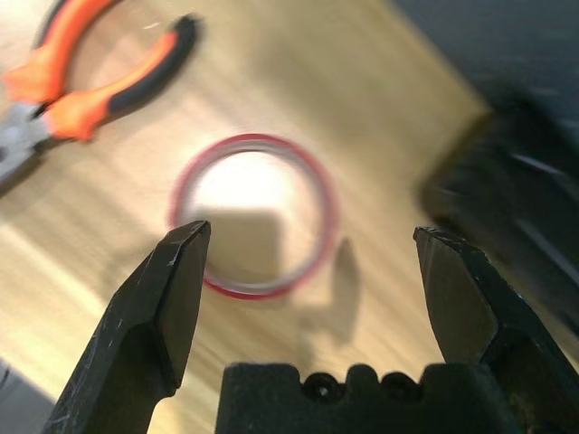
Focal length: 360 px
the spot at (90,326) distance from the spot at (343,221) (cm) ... 14.7
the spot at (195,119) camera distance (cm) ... 19.6
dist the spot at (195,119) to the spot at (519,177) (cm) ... 17.7
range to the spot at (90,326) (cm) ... 18.5
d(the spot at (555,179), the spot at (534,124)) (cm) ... 3.2
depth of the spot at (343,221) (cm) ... 20.7
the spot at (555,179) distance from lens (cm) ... 19.3
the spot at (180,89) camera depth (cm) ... 19.5
